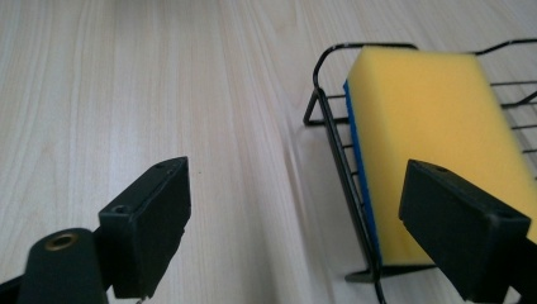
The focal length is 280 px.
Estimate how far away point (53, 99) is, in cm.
18.8
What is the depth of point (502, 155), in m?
0.131
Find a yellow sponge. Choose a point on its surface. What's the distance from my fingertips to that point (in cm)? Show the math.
Where the fingertips would meet: at (289, 167), depth ≈ 11.2 cm
Yellow sponge: at (429, 118), depth ≈ 13.6 cm
Forward = object depth − fingertip depth = 13.6 − 11.2 = 2.4 cm
Right of the fingertips ≈ 7.2 cm
Down from the fingertips ≈ -2.3 cm
Distance = √(forward² + right² + down²) = √(2.4² + 7.2² + (-2.3)²) = 7.9 cm
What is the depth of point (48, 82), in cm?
19.3
